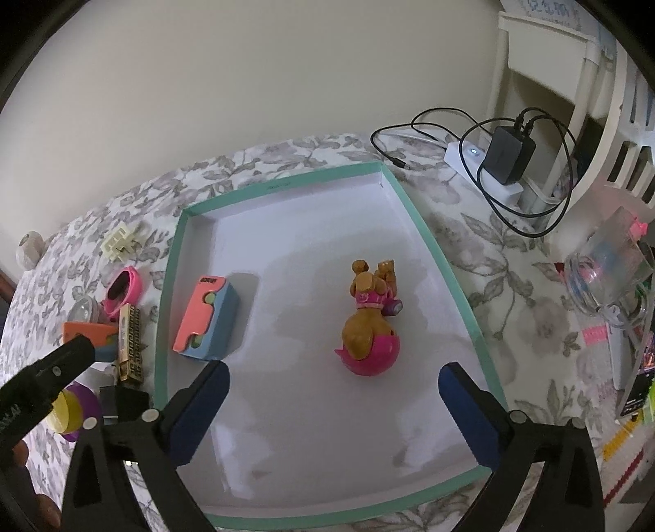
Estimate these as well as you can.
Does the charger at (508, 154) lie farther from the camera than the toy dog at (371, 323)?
yep

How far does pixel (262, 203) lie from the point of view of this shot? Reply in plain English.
Around 10.0 inches.

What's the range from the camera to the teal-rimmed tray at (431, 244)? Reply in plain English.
Somewhere near 7.4 inches.

